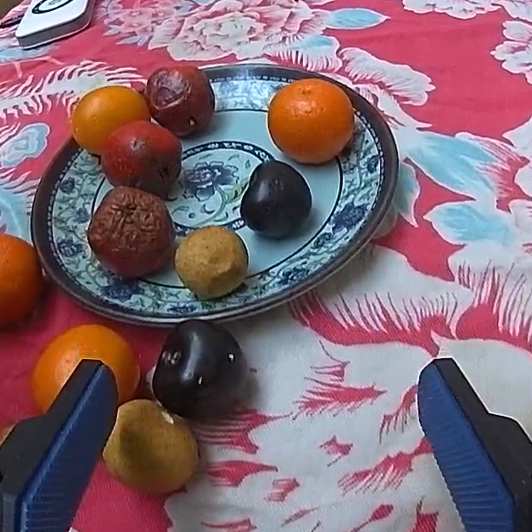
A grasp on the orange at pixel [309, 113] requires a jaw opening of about 34 millimetres.
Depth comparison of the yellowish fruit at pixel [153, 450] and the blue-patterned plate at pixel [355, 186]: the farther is the blue-patterned plate.
